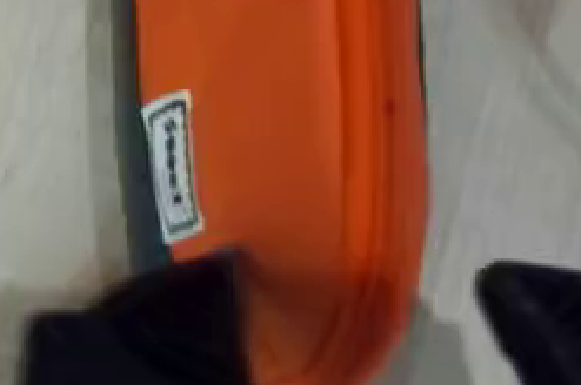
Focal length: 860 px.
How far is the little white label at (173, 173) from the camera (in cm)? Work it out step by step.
Real span ≈ 3.9 cm
Edge pixels: (166, 98), (180, 241)
Span in pixels = √((180 − 166)² + (241 − 98)²) = 144 px
Depth = focal length × real span ÷ span in pixels = 860 × 3.9 ÷ 144 = 23.3 cm
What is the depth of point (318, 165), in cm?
19.6
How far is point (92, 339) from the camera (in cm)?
13.7
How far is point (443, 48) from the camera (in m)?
0.293
